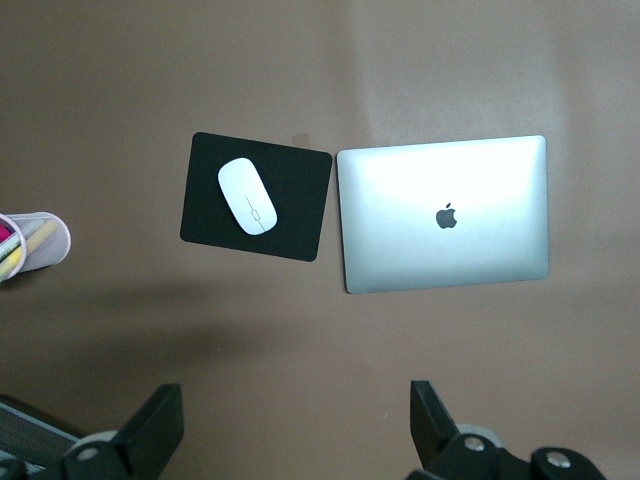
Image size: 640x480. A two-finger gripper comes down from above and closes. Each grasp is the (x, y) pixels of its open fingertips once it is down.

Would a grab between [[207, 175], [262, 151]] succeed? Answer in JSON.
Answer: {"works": false, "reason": "slips"}

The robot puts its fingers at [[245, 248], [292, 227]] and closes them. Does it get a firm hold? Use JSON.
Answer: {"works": false, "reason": "misses"}

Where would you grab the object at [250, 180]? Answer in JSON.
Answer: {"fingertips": [[225, 208], [272, 186]]}

